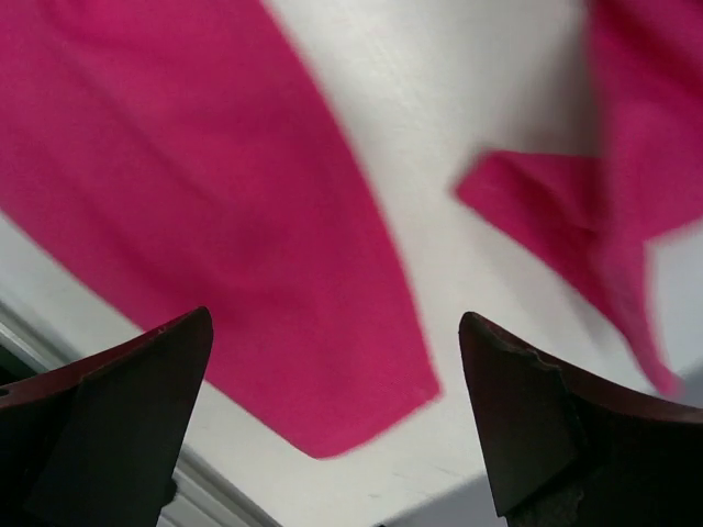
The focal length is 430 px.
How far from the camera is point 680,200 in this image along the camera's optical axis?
24.0 cm

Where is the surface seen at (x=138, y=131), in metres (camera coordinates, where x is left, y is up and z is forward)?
(0.113, 0.074, 0.226)

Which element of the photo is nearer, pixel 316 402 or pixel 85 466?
pixel 85 466

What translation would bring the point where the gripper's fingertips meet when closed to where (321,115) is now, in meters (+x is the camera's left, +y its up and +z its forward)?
(0.010, 0.099, 0.079)

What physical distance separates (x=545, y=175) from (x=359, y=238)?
0.109 meters

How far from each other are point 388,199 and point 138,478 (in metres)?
0.192

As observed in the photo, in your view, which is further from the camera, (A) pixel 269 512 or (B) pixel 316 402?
(A) pixel 269 512

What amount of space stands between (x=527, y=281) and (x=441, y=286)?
0.058 m

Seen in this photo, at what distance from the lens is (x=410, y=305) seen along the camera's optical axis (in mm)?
282

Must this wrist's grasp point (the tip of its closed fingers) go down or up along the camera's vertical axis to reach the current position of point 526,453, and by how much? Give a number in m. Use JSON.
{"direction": "down", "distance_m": 0.023}

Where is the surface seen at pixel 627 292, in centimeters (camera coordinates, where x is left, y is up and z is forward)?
(-16.2, -1.3, 25.0)

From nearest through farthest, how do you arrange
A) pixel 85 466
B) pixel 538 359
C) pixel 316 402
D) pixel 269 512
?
pixel 85 466
pixel 538 359
pixel 316 402
pixel 269 512

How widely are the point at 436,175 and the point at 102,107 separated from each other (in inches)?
7.19

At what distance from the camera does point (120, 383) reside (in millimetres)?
89

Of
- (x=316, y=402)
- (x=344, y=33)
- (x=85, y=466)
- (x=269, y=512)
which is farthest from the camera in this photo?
(x=269, y=512)

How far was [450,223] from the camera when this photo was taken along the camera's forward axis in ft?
0.857

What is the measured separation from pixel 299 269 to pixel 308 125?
8.6 centimetres

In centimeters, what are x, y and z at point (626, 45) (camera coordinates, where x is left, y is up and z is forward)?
(-13.3, 10.9, 20.6)

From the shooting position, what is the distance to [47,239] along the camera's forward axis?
0.248m

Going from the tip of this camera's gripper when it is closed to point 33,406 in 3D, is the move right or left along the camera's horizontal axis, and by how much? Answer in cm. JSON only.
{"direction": "left", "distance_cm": 4.2}

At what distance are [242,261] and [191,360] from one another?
0.137 m

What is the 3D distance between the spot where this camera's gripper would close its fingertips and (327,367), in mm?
156

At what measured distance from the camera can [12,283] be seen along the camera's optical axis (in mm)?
260

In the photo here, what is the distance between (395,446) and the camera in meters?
0.336

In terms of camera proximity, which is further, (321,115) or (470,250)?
(470,250)

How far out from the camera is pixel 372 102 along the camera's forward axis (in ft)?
0.753

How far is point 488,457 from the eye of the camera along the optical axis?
116 millimetres
